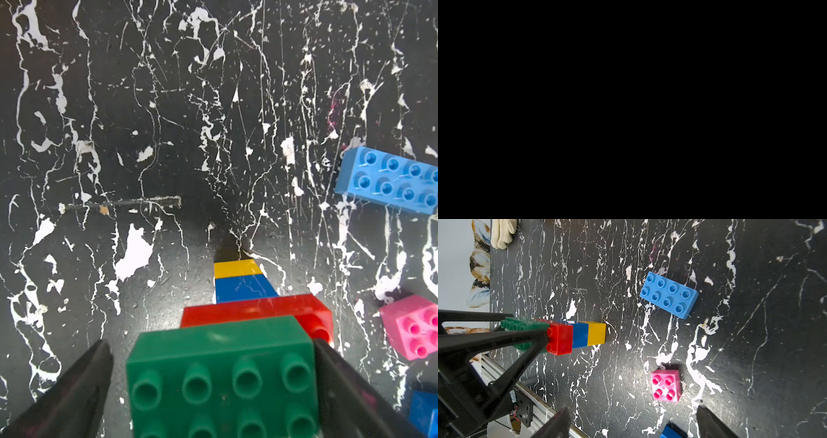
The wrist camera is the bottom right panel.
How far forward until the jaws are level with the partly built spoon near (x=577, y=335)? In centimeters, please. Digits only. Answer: 10.8
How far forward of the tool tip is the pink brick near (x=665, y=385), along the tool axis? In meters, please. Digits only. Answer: 0.068
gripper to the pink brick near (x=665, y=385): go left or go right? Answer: right
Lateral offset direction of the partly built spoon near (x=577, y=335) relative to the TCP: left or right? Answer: left
